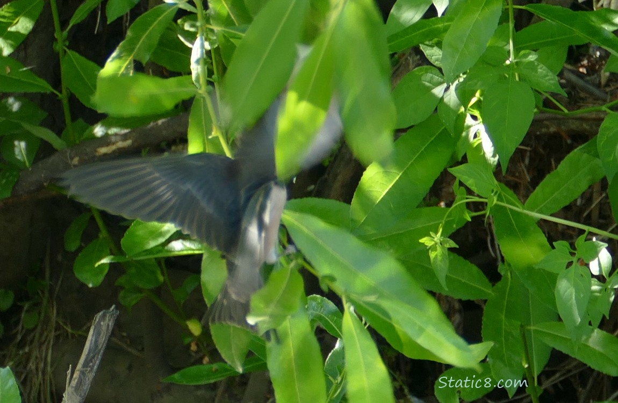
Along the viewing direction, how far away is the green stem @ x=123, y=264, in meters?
Approx. 0.597 m
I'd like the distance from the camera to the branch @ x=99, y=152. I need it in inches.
Approx. 21.6 in
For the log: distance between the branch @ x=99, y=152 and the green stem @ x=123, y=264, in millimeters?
Approx. 80 mm
